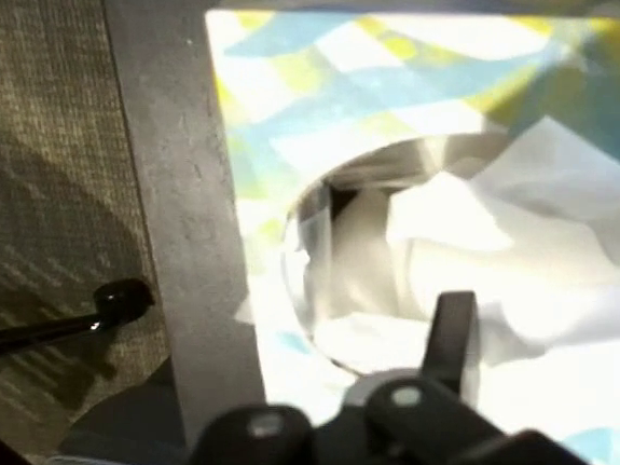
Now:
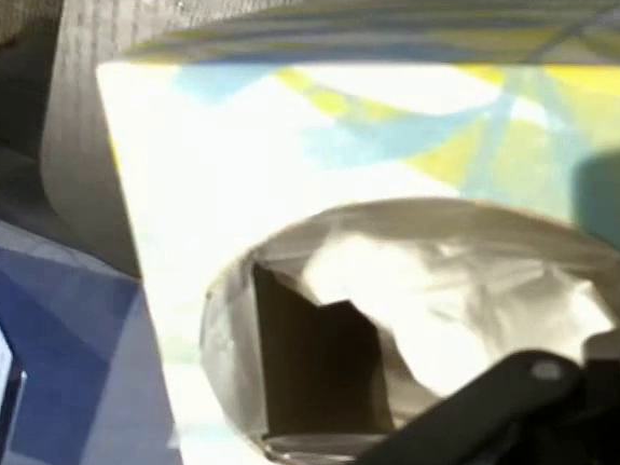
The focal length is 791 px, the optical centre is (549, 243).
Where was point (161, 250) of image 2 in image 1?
moved
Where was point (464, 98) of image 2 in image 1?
moved
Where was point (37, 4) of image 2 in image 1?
hidden
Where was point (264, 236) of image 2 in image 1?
moved
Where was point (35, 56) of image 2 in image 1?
hidden
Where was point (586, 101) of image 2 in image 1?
moved
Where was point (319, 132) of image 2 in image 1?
moved
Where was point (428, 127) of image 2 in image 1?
moved
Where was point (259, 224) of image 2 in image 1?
moved
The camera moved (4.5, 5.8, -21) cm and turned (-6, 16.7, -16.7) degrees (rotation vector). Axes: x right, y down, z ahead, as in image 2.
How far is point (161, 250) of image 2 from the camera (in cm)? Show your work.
Match in image 1: it moved, so can't triangulate
Depth by eye: about 15.2 cm
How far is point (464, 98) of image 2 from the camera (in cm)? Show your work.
Match in image 1: it moved, so can't triangulate
Depth by eye: about 13.7 cm
